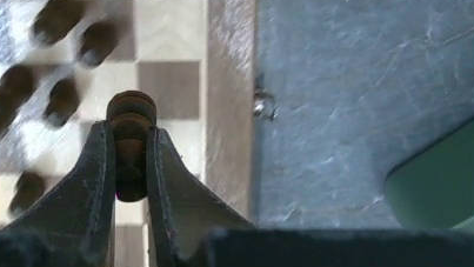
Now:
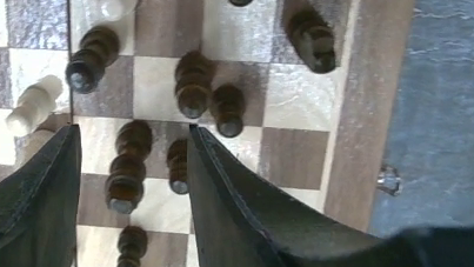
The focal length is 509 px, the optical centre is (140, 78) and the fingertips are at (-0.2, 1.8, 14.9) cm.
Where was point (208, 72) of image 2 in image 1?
[74, 10]
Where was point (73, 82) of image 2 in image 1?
out of view
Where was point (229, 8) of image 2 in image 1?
out of view
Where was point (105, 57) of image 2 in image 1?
out of view
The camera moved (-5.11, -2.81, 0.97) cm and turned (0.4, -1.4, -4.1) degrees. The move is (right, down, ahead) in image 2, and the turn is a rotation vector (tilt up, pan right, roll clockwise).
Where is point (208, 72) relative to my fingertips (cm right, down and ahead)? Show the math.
In image 1: (74, 10)
Lens distortion: small
Corrected for the turn = (74, 10) rotated by (-0.4, 1.4, 4.1) degrees = (92, 10)
Shift in x = 92 - 208 = -116 px
Pixels from centre = 92 - 140 = -48 px
Depth = (focal length * move right - pixels from centre * move ahead) / shift = (509 * (-5.11) - (-48) * 0.97) / (-116) = (-2600.99 - (-46.56)) / (-116) = -2554.43 / (-116) = 22.0 cm
Right of the camera = (x - centre x) * depth / focal length = (208 - 140) * 22.0 / 509 = 2.9 cm
Down from the camera = (y - centre y) * depth / focal length = (72 - 78) * 22.0 / 509 = -0.3 cm
Offset = (right, down, depth) - fingertips = (2.9, -0.3, 22.0) - (-0.2, 1.8, 14.9) = (3.1, -2.1, 7.1) cm
Is that point where the fingertips would close? no
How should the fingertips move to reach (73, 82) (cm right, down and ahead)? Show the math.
In image 1: out of view, so can't triangulate
Depth ~ 18.3 cm
Right of the camera = (x - centre x) * depth / focal length = (73 - 140) * 18.3 / 509 = -2.4 cm
Down from the camera = (y - centre y) * depth / focal length = (82 - 78) * 18.3 / 509 = 0.1 cm
Offset = (right, down, depth) - fingertips = (-2.4, 0.1, 18.3) - (-0.2, 1.8, 14.9) = (-2.2, -1.7, 3.4) cm
Is that point where the fingertips would close? no
